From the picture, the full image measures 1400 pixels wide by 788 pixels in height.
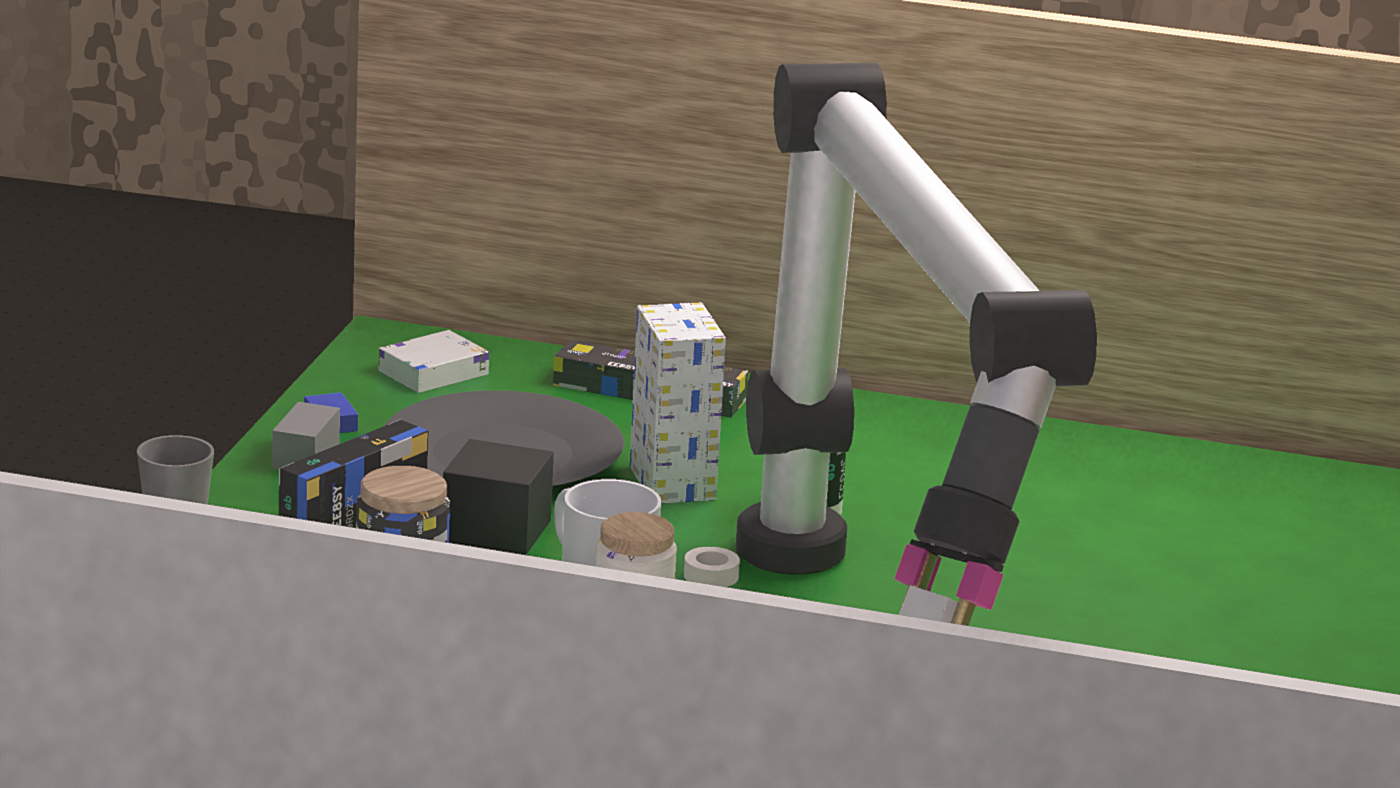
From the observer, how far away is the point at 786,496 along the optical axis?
12.719ft

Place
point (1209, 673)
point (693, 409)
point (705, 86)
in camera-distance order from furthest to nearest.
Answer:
1. point (705, 86)
2. point (693, 409)
3. point (1209, 673)

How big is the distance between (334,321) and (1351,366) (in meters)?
2.55

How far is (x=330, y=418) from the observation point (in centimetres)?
407.3

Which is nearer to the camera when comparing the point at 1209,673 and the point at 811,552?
the point at 1209,673

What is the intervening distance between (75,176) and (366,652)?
143.12 inches

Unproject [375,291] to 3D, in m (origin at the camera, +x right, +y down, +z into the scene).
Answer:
(-0.360, -0.114, 4.449)

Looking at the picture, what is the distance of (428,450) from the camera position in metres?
4.10

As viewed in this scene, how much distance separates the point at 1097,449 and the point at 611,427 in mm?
512

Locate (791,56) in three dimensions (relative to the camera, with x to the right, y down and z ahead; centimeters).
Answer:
(9.6, -35.5, 422.2)

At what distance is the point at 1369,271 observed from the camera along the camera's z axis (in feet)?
13.61

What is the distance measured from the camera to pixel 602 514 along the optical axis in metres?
3.85

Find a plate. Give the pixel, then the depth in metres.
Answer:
(517,425), 4.175 metres

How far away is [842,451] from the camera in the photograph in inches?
152.38

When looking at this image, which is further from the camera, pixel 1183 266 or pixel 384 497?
pixel 1183 266

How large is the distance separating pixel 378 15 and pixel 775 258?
502 mm

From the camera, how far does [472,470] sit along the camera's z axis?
3.89 m

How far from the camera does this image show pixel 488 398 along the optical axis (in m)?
4.21
